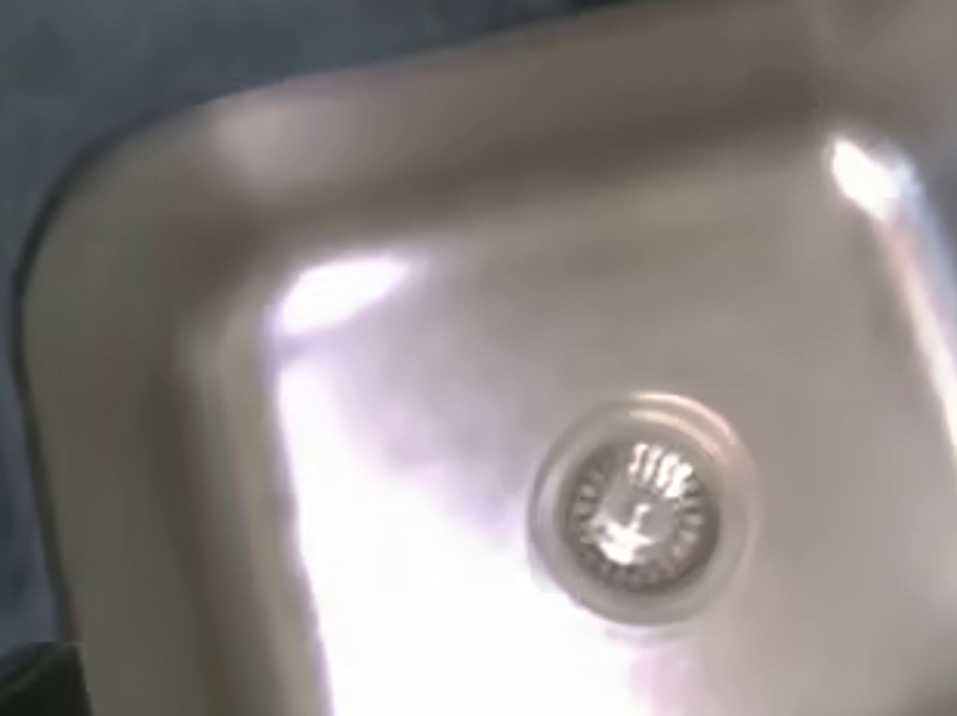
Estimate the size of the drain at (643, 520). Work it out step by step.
True size ≈ 11.1 cm
Edge pixels: (643, 396), (643, 621)
Size in the image = 621 - 396 = 225 px
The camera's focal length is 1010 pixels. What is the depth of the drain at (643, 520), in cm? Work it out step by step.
Distance = focal length · true size / size in the image = 1010 · 11.1 / 225 = 49.8 cm
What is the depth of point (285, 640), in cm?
46.1
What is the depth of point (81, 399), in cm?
36.4
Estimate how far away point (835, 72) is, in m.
0.486
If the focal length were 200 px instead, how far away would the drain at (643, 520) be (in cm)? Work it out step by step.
Distance = focal length · true size / size in the image = 200 · 11.1 / 225 = 9.9 cm
